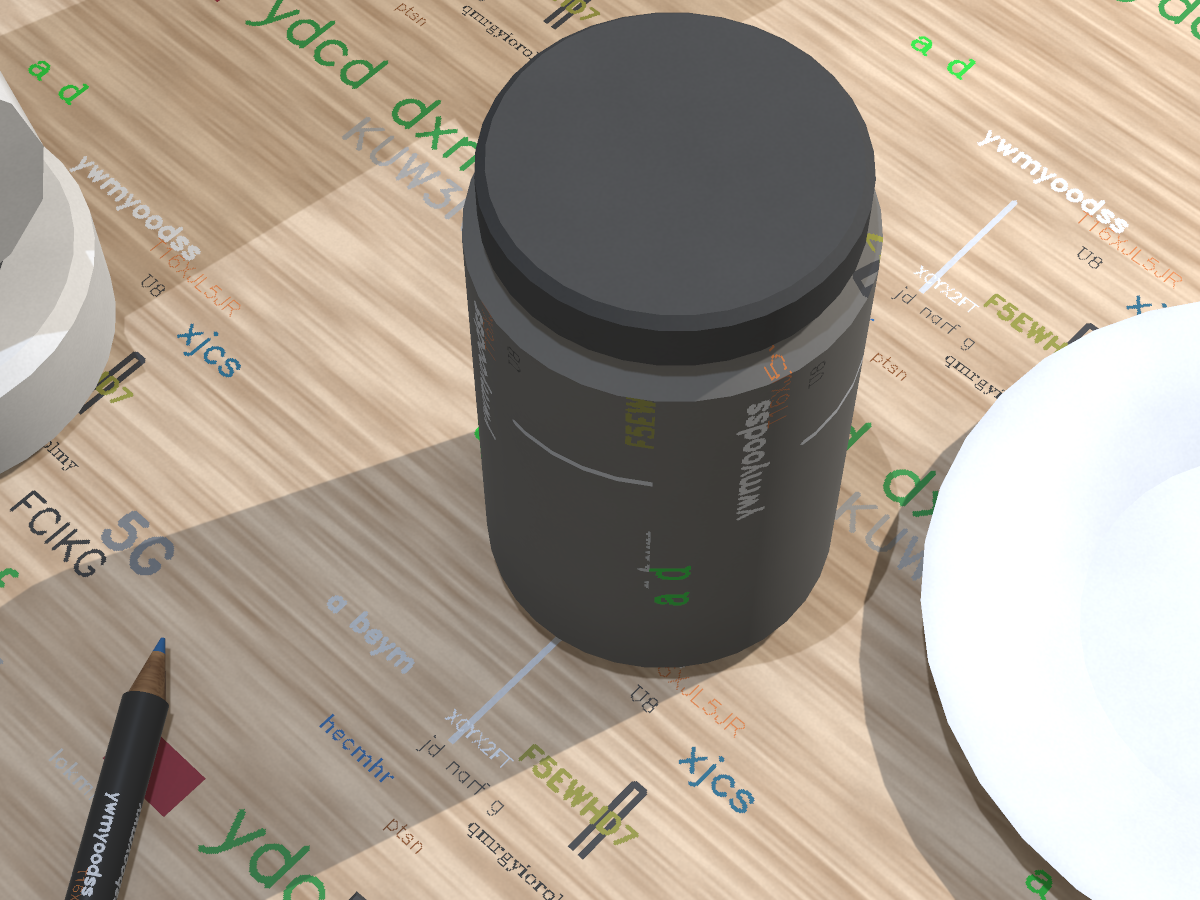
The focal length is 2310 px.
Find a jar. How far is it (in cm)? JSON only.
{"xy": [668, 330], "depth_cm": 40.1}
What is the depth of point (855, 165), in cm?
41.7
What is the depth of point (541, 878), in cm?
49.1
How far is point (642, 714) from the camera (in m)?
0.510
